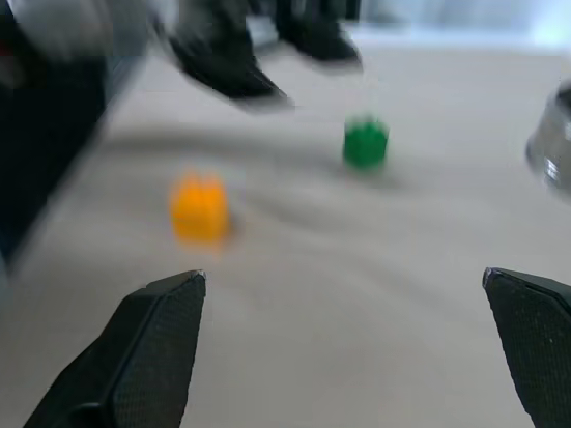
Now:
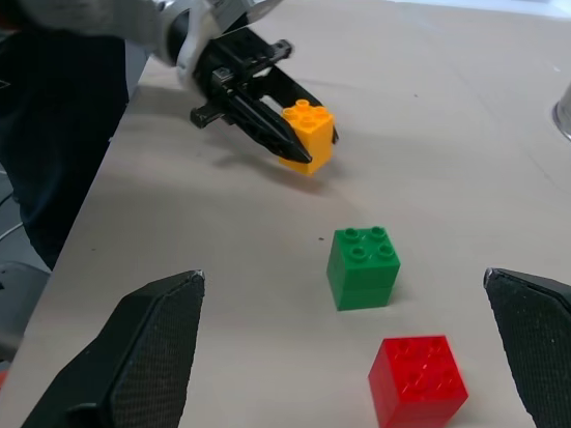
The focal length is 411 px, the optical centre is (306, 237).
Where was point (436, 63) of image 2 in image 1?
[407, 103]
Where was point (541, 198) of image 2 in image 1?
[510, 244]
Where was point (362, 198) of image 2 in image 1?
[318, 254]
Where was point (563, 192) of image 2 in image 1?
[533, 236]
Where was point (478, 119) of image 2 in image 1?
[447, 161]
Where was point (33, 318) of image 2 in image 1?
out of view
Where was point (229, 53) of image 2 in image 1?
moved
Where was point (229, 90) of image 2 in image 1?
moved
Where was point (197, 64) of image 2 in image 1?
moved
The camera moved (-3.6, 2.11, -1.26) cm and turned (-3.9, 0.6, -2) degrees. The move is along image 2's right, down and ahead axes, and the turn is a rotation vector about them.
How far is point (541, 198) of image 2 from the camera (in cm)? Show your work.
Match in image 1: (510, 244)
Lens distortion: small
Without the rotation = (510, 244) rotated by (3.9, -0.6, 2) degrees = (505, 223)
Shift in x = 505 - 541 = -36 px
Pixels from centre = 505 - 306 = 199 px
Depth = (focal length * move right - pixels from centre * move ahead) / shift = (411 * (-3.6) - 199 * (-1.26)) / (-36) = (-1479.6 - (-250.74)) / (-36) = -1228.86 / (-36) = 34.1 cm
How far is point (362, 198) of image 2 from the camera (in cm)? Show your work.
Match in image 1: (318, 254)
Lens distortion: small
Without the rotation = (318, 254) rotated by (3.9, -0.6, 2) degrees = (314, 226)
Shift in x = 314 - 362 = -48 px
Pixels from centre = 314 - 306 = 8 px
Depth = (focal length * move right - pixels from centre * move ahead) / shift = (411 * (-3.6) - 8 * (-1.26)) / (-48) = (-1479.6 - (-10.08)) / (-48) = -1469.52 / (-48) = 30.6 cm
